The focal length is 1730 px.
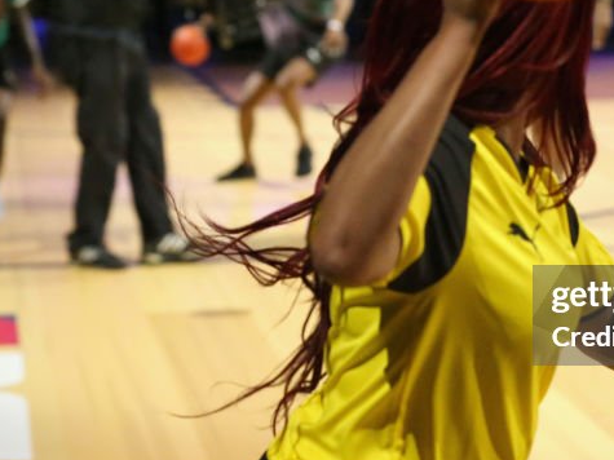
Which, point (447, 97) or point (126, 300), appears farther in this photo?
point (126, 300)

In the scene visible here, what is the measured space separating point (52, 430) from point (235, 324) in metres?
1.51

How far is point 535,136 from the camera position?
2.30 meters

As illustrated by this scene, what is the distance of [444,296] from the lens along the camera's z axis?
2.08 m

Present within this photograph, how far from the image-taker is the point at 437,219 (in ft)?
6.60

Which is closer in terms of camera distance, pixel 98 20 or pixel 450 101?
pixel 450 101

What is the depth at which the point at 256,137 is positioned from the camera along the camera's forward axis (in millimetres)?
12430

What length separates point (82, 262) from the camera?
8.22 metres

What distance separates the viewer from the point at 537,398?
227cm

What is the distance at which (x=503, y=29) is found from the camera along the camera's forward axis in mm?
2061

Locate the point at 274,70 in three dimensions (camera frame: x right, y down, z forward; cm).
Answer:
(-20, -97, 1056)

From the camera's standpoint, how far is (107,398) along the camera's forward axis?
6025 mm

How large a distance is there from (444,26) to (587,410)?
4225 mm

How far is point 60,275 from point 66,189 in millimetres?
2395

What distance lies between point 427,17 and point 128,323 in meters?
5.13

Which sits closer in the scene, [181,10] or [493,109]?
[493,109]

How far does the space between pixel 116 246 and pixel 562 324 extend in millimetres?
6589

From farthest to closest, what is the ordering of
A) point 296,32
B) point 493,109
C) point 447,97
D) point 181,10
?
point 181,10 → point 296,32 → point 493,109 → point 447,97

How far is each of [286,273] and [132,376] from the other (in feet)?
13.7

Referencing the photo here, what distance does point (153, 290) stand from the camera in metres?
7.72

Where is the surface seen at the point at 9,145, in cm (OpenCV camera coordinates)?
(-207, -59, 1218)

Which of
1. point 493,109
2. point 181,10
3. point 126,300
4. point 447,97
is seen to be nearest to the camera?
point 447,97

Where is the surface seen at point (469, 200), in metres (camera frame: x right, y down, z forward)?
(0.20, -0.04, 2.09)
